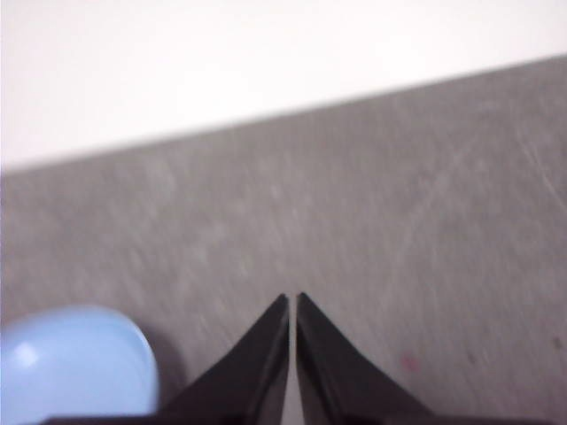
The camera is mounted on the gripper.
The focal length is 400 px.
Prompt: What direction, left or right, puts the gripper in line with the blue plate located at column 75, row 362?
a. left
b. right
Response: a

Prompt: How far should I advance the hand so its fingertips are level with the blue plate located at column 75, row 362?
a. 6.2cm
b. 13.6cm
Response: b

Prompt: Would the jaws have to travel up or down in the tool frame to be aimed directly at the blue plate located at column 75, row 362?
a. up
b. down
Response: b

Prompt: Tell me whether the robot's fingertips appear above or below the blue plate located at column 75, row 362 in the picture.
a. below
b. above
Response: b

